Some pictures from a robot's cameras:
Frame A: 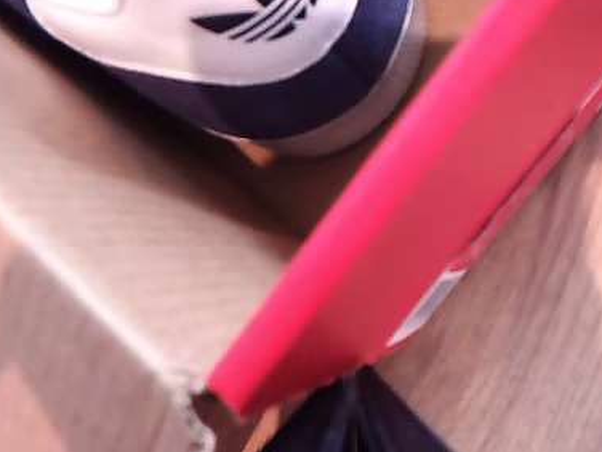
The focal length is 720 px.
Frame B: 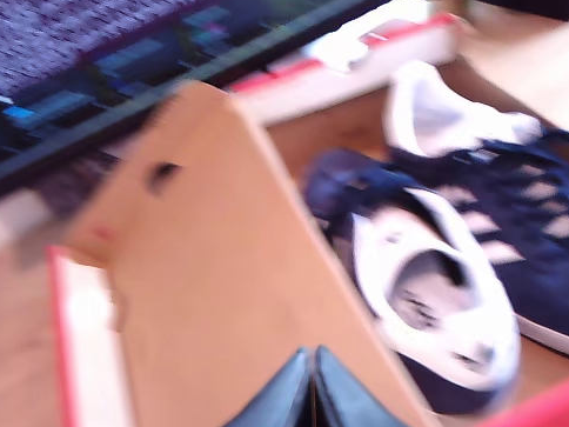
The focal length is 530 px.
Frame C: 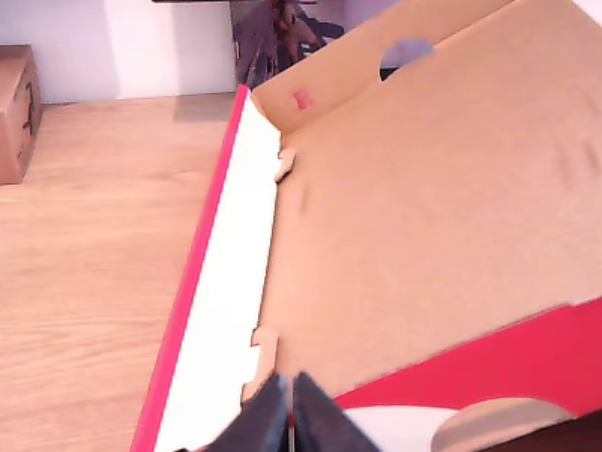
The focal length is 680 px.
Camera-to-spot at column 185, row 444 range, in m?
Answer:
Roughly 0.241 m
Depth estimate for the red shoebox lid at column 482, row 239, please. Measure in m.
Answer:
Roughly 0.272 m
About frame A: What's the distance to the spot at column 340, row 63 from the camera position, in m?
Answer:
Roughly 0.139 m
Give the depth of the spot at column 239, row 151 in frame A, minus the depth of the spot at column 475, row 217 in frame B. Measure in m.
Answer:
-0.160 m
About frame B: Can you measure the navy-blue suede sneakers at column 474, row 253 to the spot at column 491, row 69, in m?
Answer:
Roughly 0.349 m
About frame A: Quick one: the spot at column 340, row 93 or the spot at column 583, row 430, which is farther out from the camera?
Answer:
The spot at column 583, row 430
